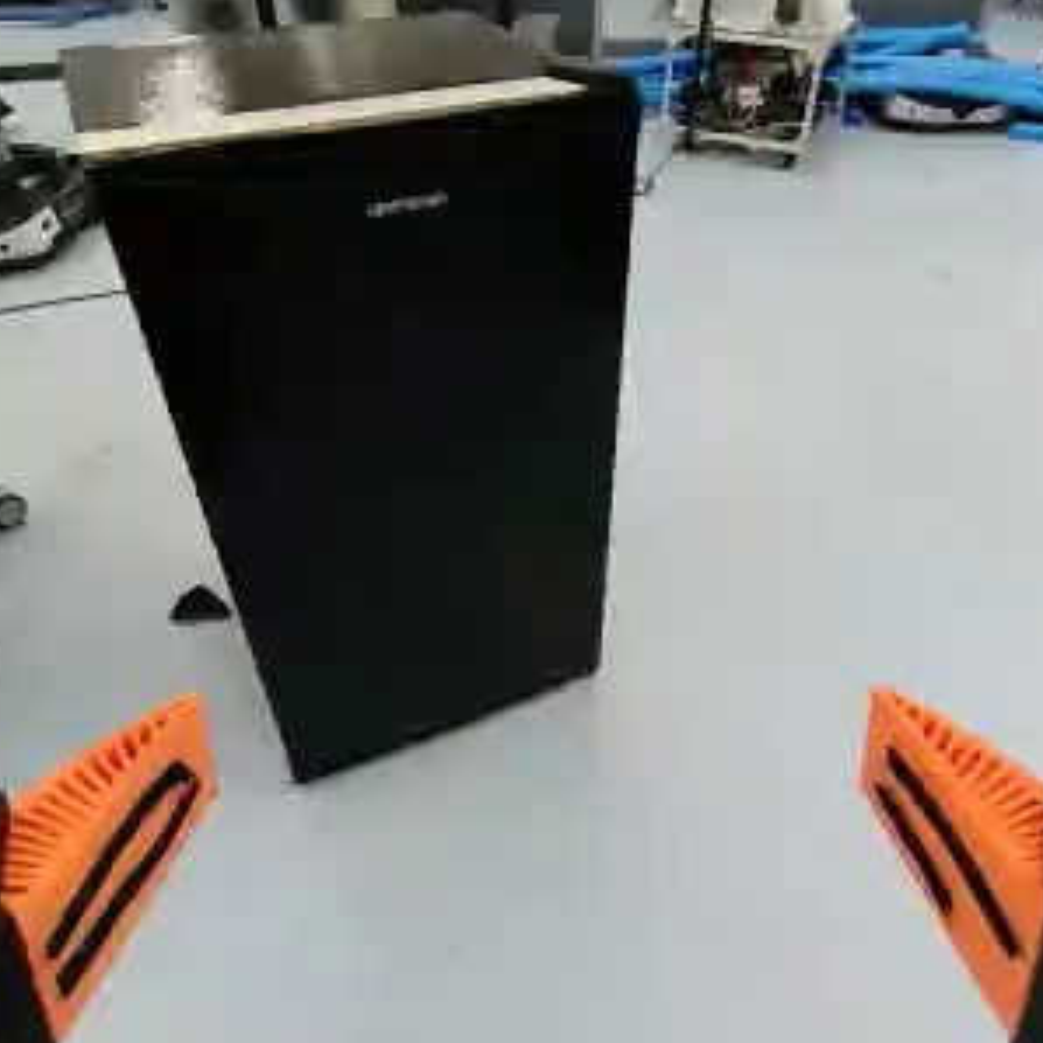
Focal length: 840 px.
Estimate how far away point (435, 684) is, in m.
1.072
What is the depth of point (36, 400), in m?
1.801
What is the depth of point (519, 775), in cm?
109.6
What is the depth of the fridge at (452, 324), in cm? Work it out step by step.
Physical size ≈ 44.7 cm
Edge pixels: (171, 421), (628, 265)
Size in the image = sqrt((628 - 171)^2 + (421 - 265)^2) = 483 px
Distance from the camera = focal length * physical size / size in the image = 840 * 44.7 / 483 = 77.7 cm
